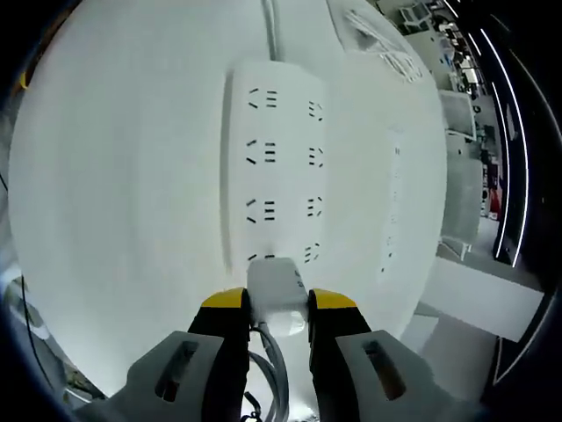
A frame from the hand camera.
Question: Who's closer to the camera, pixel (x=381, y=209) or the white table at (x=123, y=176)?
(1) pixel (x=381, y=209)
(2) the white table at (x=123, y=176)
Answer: (2) the white table at (x=123, y=176)

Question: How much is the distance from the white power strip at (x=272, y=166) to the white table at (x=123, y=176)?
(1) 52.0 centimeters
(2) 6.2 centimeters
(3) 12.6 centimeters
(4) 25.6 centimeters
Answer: (3) 12.6 centimeters

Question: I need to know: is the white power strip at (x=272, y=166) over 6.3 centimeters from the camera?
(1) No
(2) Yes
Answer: (2) Yes

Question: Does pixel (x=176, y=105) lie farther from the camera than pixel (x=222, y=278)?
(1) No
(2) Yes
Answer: (1) No

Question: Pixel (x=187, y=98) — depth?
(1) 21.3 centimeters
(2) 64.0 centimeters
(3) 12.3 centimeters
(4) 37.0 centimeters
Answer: (3) 12.3 centimeters

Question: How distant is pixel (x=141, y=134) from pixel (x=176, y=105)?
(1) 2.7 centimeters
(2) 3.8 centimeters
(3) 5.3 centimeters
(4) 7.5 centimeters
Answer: (2) 3.8 centimeters

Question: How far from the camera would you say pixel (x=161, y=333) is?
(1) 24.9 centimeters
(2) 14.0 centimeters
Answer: (2) 14.0 centimeters

